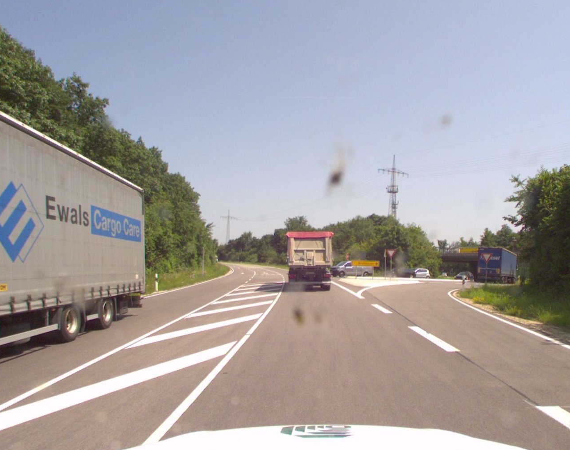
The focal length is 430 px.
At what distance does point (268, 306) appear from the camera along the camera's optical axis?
1589cm

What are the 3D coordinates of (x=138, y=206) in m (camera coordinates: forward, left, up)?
(13.56, 4.40, 0.49)

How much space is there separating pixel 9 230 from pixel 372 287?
23488 millimetres

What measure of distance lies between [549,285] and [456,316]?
45.6ft

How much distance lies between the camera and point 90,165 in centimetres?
1045

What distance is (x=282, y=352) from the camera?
7.33 metres

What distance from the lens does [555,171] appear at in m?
29.8

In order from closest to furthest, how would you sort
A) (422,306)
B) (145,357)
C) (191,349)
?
(145,357)
(191,349)
(422,306)

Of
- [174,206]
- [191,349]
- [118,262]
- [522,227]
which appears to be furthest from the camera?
[174,206]

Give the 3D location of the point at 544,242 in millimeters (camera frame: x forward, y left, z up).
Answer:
(23506, -14621, -1006)

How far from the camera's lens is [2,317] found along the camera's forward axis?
8035 millimetres

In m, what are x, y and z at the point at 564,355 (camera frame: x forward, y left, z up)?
(6.61, -4.54, -2.09)

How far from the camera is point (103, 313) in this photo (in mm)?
10600

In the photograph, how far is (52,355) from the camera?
752 centimetres

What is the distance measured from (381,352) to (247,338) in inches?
114

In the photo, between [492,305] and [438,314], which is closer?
[438,314]

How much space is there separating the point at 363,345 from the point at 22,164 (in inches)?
264

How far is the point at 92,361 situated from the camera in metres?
6.92

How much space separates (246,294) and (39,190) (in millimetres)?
15189

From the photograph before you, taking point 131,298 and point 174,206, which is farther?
point 174,206

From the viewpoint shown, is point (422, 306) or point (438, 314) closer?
point (438, 314)

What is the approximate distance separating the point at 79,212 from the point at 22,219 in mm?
2120

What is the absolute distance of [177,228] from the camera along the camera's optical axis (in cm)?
5412
